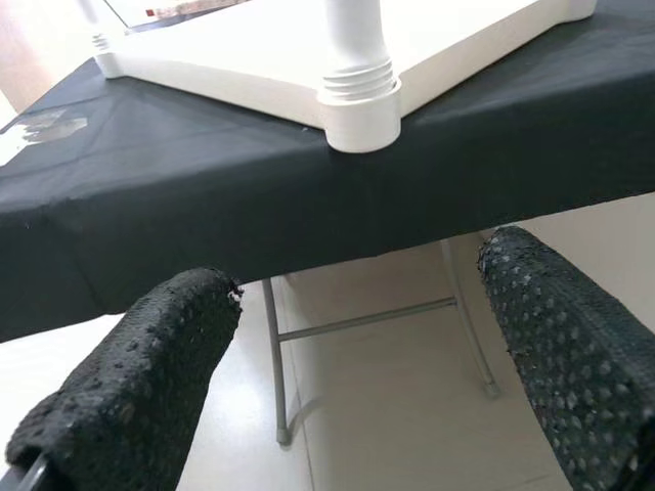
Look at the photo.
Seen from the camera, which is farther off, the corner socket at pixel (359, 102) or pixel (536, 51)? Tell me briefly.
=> Farther: pixel (536, 51)
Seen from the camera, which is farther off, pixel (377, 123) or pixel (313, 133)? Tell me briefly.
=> Farther: pixel (313, 133)
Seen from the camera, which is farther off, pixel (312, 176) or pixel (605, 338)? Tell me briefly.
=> Farther: pixel (312, 176)
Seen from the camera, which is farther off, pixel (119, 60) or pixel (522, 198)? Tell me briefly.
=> Farther: pixel (119, 60)
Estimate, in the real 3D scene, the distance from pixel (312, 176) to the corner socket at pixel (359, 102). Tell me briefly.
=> Best guess: 0.055 m.
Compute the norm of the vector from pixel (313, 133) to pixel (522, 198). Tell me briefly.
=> Around 0.154 m, point to point.
